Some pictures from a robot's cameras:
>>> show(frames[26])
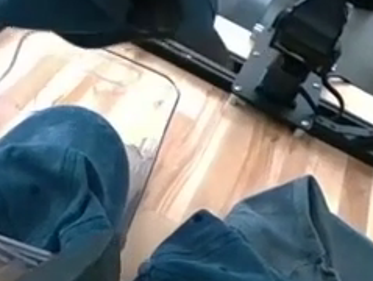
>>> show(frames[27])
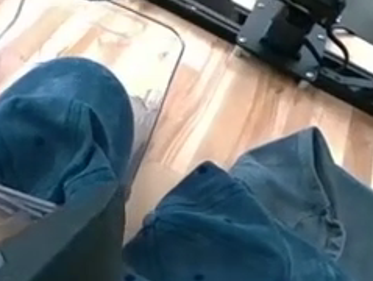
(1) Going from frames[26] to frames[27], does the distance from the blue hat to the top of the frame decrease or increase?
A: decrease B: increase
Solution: A
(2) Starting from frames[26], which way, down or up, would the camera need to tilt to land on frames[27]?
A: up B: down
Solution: B
